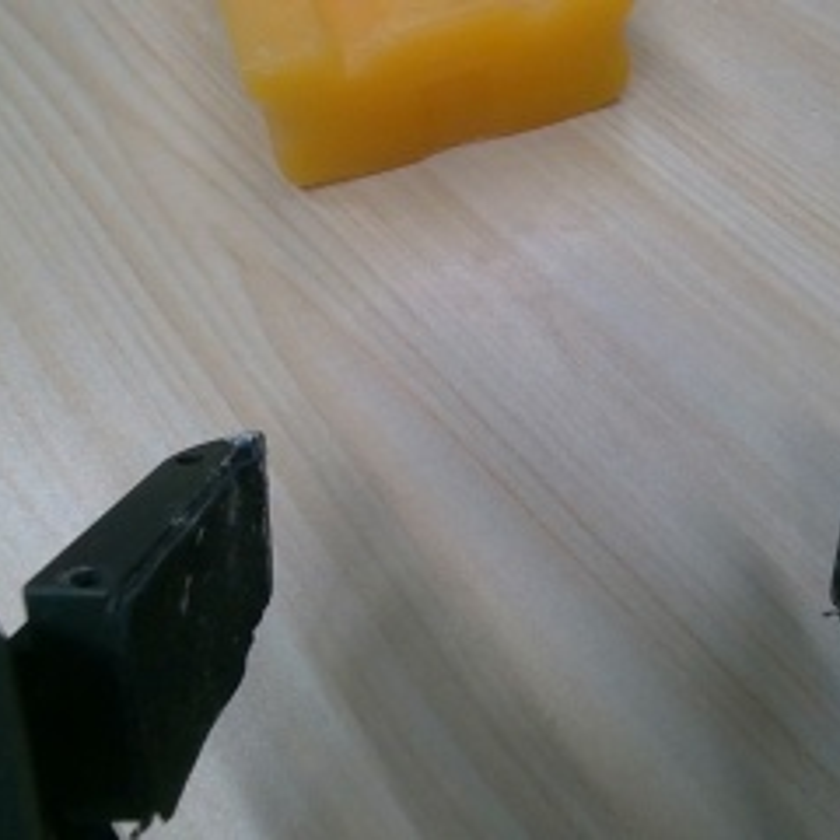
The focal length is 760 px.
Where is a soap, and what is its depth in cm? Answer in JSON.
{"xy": [383, 78], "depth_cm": 13.1}
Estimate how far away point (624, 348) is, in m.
0.132
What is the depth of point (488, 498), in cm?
12.4
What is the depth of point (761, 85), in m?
0.150
